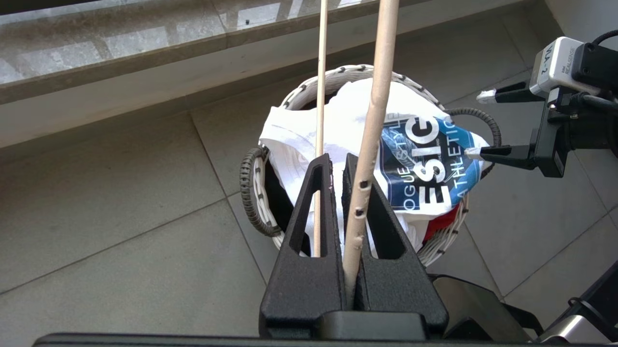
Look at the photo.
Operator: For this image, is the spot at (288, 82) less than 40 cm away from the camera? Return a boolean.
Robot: False
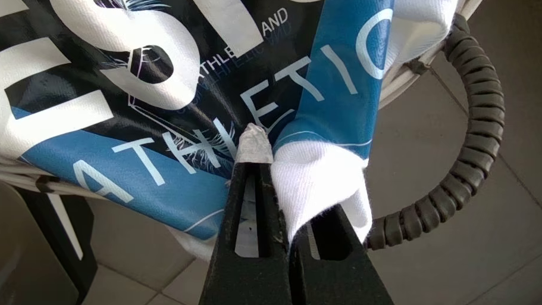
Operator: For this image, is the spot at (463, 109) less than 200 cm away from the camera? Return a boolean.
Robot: True
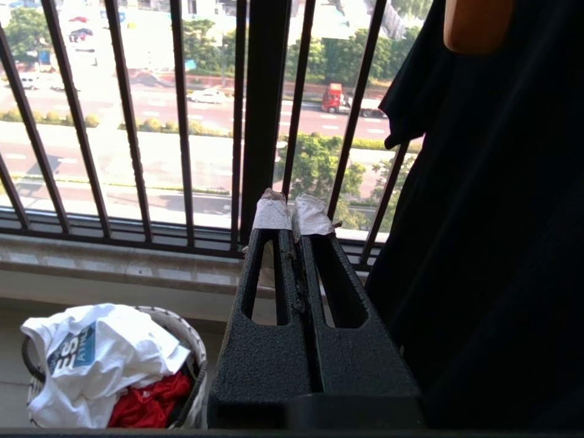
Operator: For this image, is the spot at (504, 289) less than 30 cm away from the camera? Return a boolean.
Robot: False
